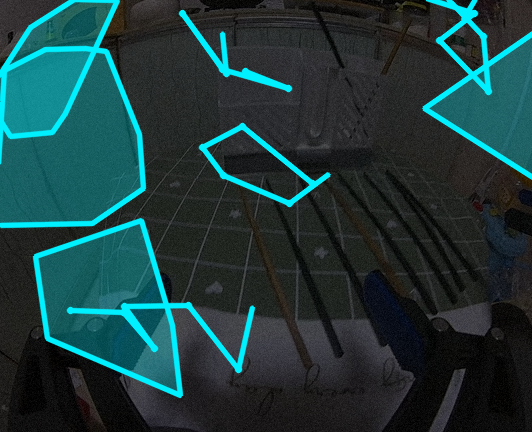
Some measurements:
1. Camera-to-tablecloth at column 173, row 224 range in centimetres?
26.1
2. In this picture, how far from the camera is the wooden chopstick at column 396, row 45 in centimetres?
23.4
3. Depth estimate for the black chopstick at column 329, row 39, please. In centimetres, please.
22.6
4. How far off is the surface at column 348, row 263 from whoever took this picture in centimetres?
22.2
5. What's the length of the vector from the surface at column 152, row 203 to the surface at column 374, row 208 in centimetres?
29.2
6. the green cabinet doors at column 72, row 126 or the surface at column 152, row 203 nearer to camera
surface at column 152, row 203
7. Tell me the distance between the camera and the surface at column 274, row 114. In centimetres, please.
28.5
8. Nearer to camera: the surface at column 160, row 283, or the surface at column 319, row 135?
surface at column 160, row 283
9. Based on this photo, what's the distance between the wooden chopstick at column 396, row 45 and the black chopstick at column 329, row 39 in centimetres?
11.0
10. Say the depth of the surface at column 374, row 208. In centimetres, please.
29.2
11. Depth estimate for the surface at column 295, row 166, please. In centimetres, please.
34.2
